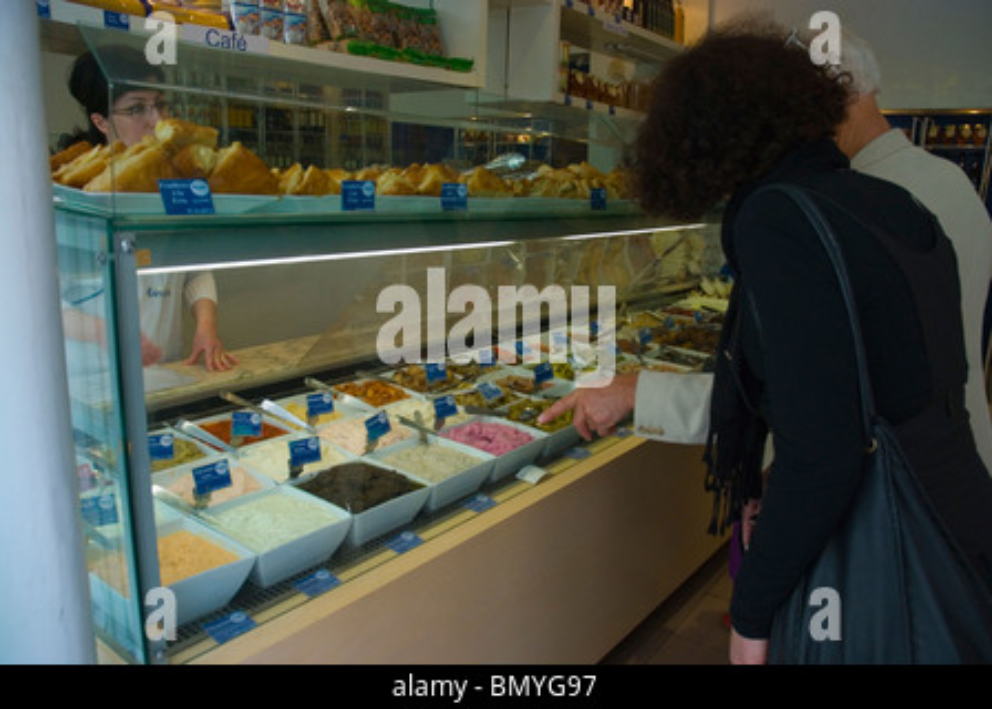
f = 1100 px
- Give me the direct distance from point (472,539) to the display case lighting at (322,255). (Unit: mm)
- 808 mm
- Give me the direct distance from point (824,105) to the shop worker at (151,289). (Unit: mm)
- 1493 mm
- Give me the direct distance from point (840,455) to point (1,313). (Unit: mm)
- 1523 mm
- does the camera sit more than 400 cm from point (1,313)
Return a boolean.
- false
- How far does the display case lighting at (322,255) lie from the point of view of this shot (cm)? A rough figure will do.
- 255 cm
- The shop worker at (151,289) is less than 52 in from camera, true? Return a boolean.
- false
